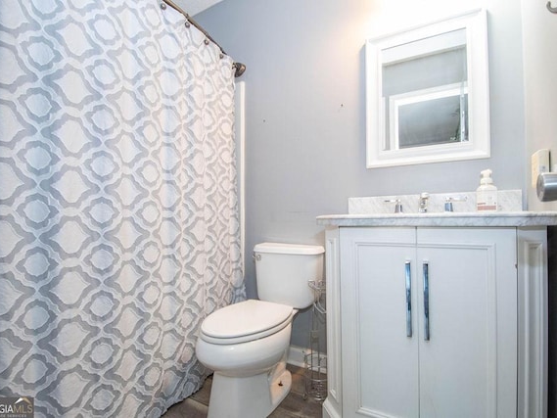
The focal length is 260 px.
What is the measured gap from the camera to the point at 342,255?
998mm

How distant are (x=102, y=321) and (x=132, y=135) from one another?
76 cm

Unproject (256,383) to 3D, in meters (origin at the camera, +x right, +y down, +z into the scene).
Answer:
(-0.09, 0.77, 1.14)

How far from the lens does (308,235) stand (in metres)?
1.52

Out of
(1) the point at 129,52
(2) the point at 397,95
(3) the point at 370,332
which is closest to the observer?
(3) the point at 370,332

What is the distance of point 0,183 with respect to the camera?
2.57 feet

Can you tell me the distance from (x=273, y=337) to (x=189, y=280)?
0.55m

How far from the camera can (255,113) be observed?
174 cm

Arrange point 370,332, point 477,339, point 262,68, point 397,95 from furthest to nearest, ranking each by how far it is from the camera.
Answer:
point 262,68 → point 397,95 → point 370,332 → point 477,339

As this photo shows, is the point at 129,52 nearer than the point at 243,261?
Yes

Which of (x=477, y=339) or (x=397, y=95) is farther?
(x=397, y=95)

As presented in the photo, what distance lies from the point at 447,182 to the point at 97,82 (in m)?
1.55

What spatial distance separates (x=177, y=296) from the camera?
4.17ft

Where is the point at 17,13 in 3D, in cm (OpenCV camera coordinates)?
(-80, -60, 81)

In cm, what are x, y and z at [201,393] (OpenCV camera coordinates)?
(-40, 96, 134)

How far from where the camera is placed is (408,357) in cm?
87

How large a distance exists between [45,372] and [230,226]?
1011 mm

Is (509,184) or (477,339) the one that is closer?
(477,339)

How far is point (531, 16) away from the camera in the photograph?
0.98 metres

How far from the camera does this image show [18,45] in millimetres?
812

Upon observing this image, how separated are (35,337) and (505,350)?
1.47 m

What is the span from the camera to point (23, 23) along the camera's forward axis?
819 mm

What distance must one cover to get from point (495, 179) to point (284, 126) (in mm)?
1130
